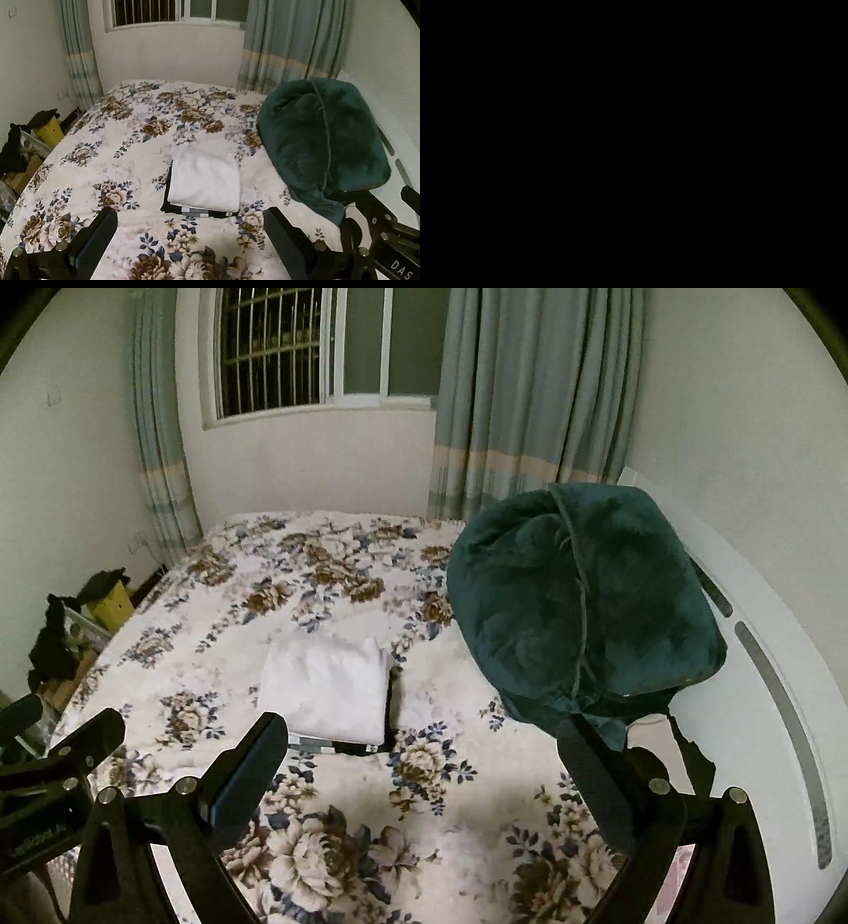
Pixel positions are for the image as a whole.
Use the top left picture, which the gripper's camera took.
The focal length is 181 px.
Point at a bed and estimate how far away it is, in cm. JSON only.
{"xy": [94, 167], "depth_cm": 81.1}
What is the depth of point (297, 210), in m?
0.682
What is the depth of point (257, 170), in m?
0.831
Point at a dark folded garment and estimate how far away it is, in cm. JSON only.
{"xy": [197, 212], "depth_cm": 66.0}
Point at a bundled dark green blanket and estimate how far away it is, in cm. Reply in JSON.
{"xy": [324, 143], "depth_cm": 72.3}
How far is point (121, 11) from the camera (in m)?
1.428
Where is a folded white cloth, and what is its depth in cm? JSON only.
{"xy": [206, 180], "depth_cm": 62.2}
